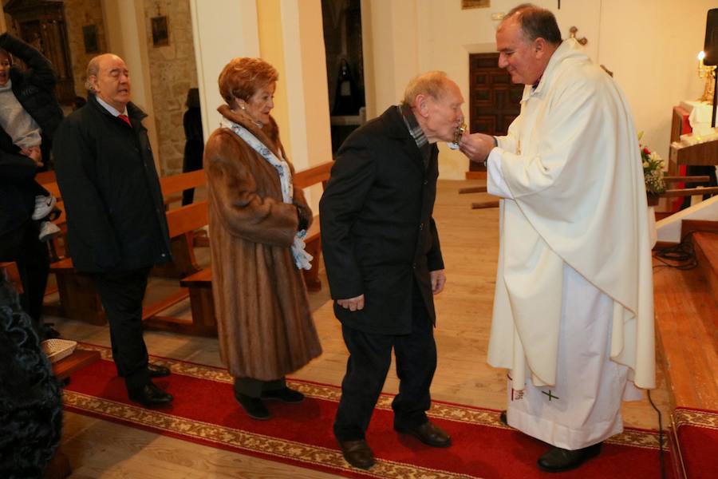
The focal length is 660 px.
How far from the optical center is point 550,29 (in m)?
2.47

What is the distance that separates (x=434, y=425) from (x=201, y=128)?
5.37 m

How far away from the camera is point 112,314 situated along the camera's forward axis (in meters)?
3.19

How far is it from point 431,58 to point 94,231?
746 centimetres

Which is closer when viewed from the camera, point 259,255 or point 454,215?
point 259,255

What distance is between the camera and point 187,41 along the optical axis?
28.9 ft

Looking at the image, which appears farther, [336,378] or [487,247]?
[487,247]

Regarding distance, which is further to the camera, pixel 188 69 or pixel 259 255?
pixel 188 69

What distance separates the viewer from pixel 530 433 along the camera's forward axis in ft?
8.97

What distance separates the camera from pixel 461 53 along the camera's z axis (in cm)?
942

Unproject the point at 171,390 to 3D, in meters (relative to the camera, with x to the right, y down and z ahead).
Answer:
(-1.02, 0.82, 3.56)

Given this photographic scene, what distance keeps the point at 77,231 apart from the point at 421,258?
162cm

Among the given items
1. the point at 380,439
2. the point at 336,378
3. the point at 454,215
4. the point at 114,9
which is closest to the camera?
the point at 380,439

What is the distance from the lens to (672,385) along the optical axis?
3074 mm

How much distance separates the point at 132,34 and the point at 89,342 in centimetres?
599

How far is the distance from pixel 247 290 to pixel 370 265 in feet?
2.44

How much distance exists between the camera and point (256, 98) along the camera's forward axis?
9.34ft

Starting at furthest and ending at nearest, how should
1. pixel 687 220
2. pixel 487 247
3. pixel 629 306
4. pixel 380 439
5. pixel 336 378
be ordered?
pixel 487 247 → pixel 687 220 → pixel 336 378 → pixel 380 439 → pixel 629 306

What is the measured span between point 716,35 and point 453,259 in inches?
123

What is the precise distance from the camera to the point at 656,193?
429 cm

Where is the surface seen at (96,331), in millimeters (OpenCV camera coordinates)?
(-1803, 632, 4496)

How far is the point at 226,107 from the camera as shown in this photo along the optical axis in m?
2.88

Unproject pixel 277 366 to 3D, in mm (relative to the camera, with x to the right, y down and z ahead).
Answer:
(-381, 589, 3053)
